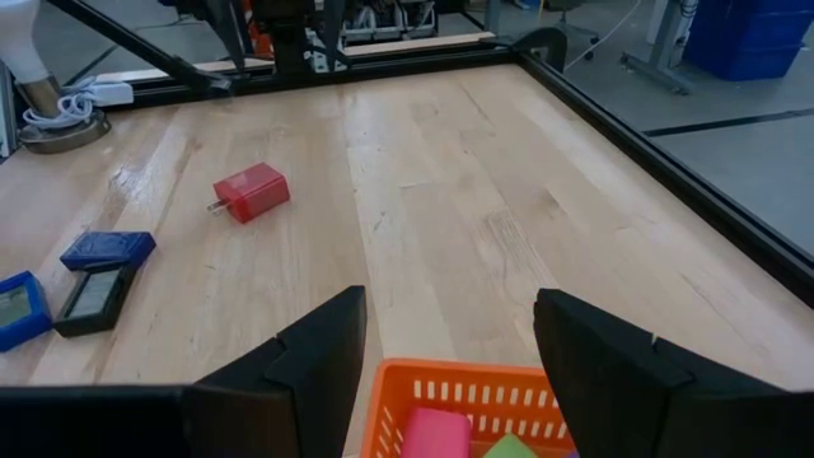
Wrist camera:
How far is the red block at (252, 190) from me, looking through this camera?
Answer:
386 mm.
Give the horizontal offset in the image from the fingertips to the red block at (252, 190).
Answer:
158 mm left.
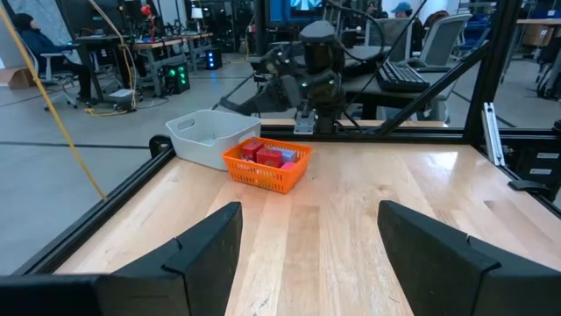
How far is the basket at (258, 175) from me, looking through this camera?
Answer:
528 mm.
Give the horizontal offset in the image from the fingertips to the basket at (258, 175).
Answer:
58 mm left.
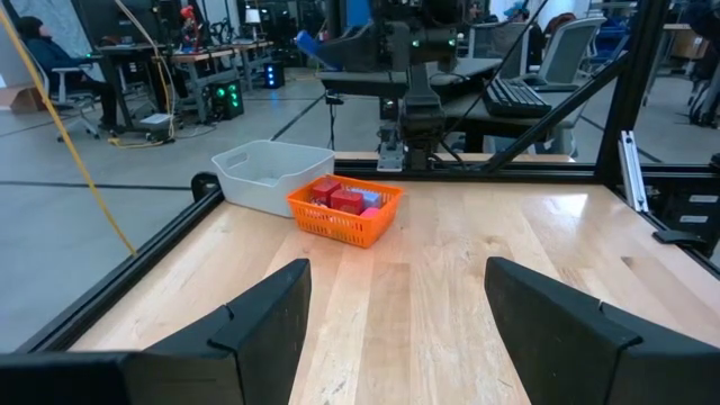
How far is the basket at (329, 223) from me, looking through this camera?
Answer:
529 mm.
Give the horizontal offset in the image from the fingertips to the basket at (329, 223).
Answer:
61 mm left.
